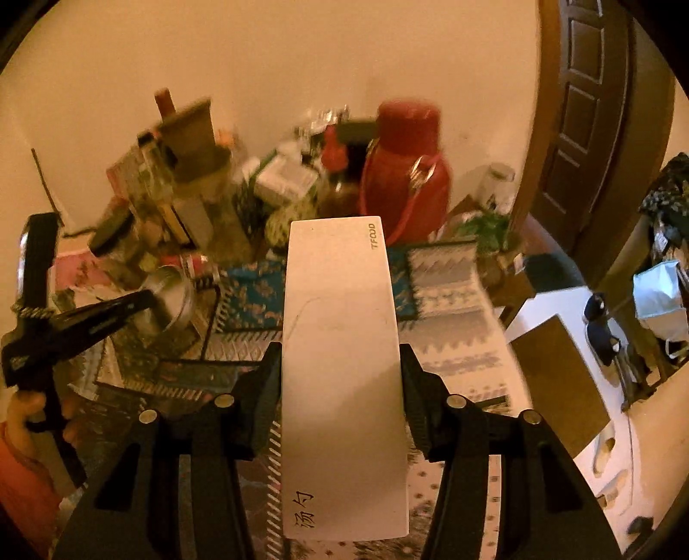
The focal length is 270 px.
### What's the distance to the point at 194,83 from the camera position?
372 millimetres.

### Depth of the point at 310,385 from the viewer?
98 millimetres.

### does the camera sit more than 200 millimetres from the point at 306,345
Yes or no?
No.

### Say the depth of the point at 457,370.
237 millimetres.

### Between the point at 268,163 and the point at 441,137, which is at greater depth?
The point at 441,137.

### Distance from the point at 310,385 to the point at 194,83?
612 millimetres.

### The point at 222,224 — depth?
362 millimetres.

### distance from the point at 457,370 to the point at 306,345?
198 millimetres.

